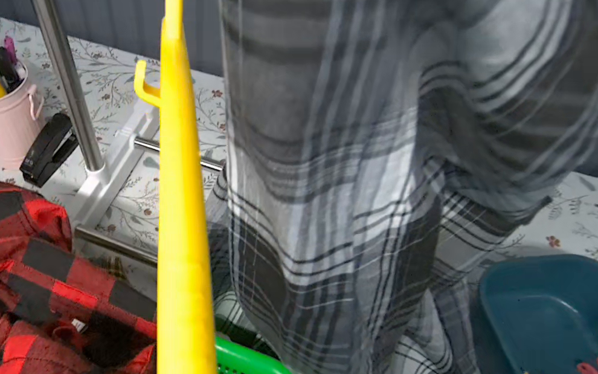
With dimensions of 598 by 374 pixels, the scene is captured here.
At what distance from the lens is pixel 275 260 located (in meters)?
0.182

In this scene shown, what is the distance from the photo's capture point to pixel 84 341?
0.909 ft

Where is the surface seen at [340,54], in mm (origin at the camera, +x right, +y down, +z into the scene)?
(9, -31, 115)

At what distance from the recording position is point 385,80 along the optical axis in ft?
0.422

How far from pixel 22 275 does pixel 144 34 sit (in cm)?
52.2

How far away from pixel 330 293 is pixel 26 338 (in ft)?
0.584

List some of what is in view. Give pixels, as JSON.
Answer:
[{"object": "yellow hanger", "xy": [180, 237]}]

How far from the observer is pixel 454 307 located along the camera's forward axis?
1.244ft

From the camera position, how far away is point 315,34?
110mm

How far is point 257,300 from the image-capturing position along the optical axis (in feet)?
0.739

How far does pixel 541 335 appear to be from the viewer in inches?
20.57

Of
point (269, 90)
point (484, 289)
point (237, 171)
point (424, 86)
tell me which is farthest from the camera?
point (484, 289)

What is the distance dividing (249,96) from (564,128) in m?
0.089

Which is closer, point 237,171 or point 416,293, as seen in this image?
point 237,171

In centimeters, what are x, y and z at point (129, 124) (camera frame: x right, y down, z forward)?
(-24.5, -8.5, 55.9)

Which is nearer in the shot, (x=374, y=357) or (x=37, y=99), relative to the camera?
(x=374, y=357)

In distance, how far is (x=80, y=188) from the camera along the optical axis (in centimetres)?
47.5

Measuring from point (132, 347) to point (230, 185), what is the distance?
0.201 meters
